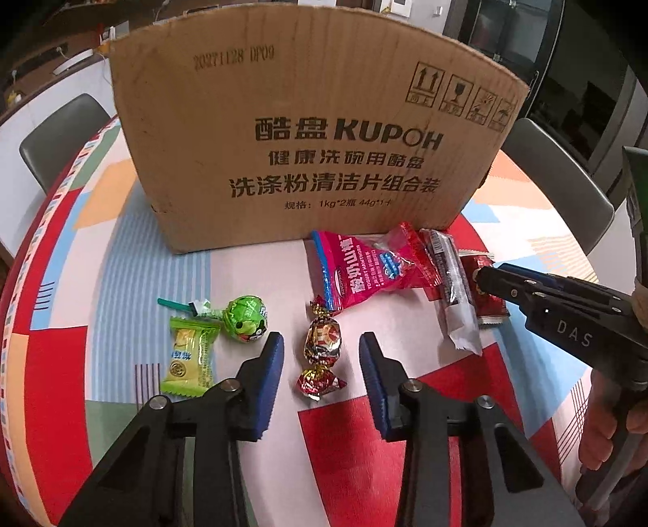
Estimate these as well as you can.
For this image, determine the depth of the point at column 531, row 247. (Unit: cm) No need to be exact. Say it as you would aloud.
twenty-two centimetres
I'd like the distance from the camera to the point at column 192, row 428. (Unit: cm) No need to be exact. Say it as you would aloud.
six centimetres
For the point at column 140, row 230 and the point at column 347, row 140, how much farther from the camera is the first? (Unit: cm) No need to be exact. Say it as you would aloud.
six centimetres
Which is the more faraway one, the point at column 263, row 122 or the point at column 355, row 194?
the point at column 355, row 194
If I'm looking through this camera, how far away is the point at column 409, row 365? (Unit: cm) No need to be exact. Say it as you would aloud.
fourteen centimetres
